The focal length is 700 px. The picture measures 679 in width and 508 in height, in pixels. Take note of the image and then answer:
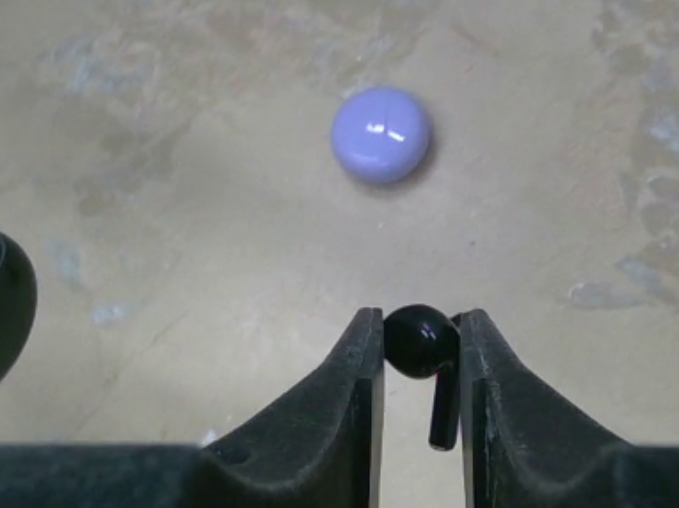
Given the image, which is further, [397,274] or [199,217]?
[199,217]

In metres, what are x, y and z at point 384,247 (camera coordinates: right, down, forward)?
(0.023, -0.003, 0.345)

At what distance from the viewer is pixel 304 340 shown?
343 mm

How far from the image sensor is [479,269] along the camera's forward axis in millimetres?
329

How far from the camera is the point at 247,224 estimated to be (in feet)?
1.208

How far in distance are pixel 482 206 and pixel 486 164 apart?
2.3cm

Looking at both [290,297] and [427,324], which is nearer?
[427,324]

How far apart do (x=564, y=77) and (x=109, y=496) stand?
34.7 centimetres

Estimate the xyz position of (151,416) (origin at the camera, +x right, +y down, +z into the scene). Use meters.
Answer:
(-0.090, 0.079, 0.354)

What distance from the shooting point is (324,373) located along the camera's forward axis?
0.351 ft

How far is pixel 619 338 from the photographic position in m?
0.303

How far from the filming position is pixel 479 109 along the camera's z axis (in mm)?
351

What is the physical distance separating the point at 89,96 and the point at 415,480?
0.919 feet

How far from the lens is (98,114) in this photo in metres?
0.412

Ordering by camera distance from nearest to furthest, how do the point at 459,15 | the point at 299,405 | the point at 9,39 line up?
1. the point at 299,405
2. the point at 459,15
3. the point at 9,39

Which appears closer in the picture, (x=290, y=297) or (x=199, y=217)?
(x=290, y=297)

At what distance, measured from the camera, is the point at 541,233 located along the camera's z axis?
0.325 m

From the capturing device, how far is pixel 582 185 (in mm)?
326

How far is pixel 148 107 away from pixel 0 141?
91mm

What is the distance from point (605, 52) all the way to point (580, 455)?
31.6 cm

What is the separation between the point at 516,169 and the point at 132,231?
0.204 meters

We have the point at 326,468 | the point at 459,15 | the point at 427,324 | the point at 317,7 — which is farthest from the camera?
the point at 317,7

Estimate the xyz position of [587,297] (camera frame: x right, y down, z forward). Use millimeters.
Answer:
(114, 20, 311)
